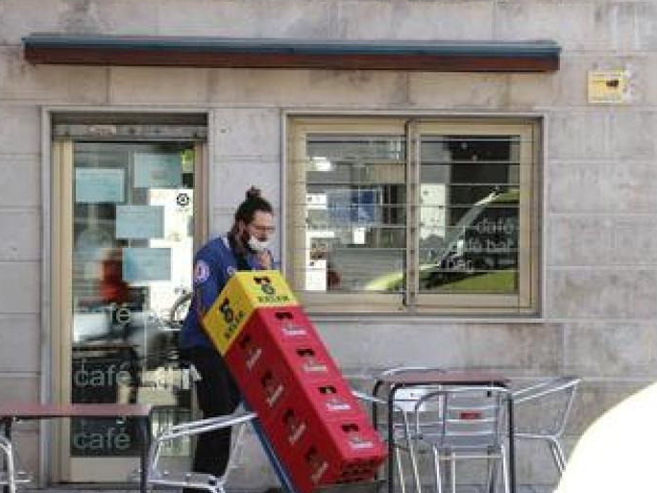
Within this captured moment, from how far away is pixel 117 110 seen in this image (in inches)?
432

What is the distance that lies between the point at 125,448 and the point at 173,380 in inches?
20.5

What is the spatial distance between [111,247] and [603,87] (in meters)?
3.22

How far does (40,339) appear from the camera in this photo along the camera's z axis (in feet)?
35.9

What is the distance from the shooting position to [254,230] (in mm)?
9586

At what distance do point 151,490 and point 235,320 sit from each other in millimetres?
1217

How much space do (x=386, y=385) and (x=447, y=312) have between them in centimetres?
75

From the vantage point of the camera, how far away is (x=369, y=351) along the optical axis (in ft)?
35.8

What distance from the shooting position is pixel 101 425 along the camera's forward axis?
1109 cm

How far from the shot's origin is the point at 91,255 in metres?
11.1

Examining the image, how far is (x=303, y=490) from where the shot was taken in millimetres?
8892

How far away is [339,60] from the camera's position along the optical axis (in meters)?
10.8

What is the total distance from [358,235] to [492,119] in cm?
111

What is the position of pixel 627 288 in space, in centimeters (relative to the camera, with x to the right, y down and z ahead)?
(186, 26, 1102)

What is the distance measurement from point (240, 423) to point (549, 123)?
11.5ft

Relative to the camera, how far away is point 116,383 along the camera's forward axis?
36.5 feet

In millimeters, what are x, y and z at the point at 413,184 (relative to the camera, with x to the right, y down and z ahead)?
(532, -390, 11095)

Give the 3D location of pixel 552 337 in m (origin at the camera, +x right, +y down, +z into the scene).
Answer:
(1.39, 0.57, 10.99)
